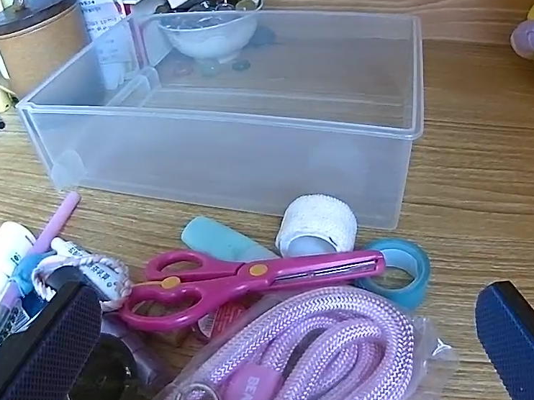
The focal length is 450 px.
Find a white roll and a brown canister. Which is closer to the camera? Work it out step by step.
White roll: pixel (317, 222), depth ≈ 21.8 cm
Brown canister: pixel (37, 34), depth ≈ 32.2 cm
Depths: 21.8 < 32.2
Closer: white roll
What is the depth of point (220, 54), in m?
0.391
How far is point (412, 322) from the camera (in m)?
0.180
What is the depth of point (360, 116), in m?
0.345
